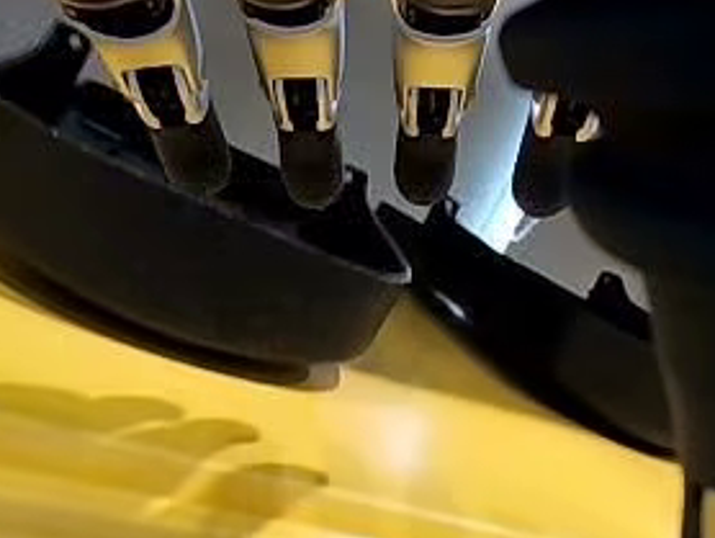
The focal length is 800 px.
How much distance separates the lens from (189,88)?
0.551 feet

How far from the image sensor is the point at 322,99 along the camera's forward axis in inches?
7.33

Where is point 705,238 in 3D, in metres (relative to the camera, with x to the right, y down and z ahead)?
(0.024, -0.002, 0.057)

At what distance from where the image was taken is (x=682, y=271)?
0.060 metres

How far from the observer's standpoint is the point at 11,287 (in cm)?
19.4

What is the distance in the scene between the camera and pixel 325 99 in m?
0.187

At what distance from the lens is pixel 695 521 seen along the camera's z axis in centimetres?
7.3

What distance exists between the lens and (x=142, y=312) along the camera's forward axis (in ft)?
0.663

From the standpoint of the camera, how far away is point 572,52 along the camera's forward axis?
65 millimetres

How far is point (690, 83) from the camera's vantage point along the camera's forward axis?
0.056 meters
